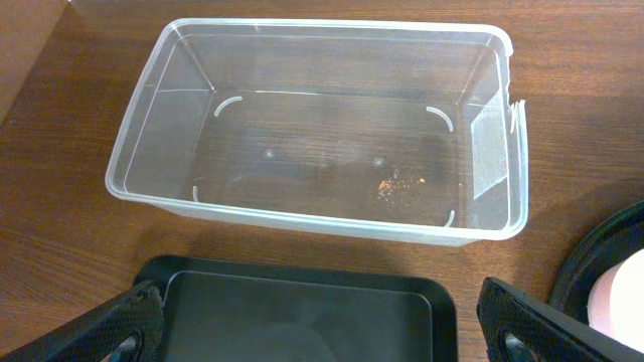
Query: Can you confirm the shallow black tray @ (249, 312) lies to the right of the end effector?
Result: No
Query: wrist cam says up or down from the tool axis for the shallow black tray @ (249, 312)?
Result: Down
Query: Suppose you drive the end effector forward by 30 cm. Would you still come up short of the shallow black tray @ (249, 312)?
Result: No
